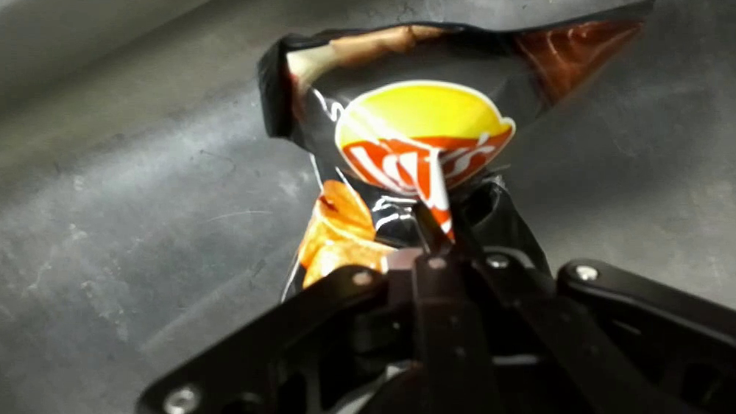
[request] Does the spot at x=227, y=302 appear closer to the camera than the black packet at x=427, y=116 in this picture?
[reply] no
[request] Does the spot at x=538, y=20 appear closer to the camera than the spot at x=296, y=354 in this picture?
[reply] no
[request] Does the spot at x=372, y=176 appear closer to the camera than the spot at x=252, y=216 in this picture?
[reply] yes
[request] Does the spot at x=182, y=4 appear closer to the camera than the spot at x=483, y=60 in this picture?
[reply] no
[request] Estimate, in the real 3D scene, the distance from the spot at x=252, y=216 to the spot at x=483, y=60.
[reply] 12.9 cm
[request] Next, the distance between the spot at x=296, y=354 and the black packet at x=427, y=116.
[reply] 7.2 cm
